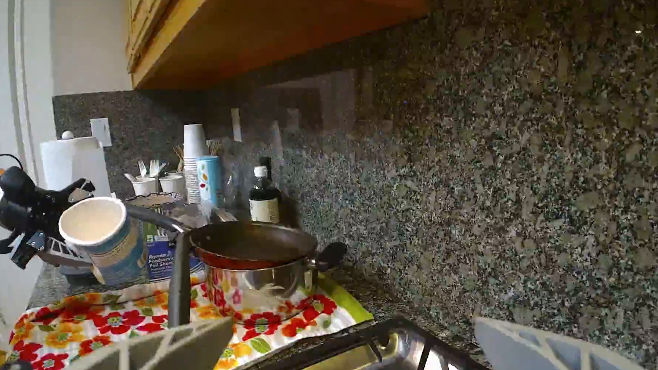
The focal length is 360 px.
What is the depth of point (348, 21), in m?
0.509
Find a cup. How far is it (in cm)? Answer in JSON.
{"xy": [97, 226], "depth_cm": 41.5}
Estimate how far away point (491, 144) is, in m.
0.431
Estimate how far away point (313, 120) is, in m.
0.774
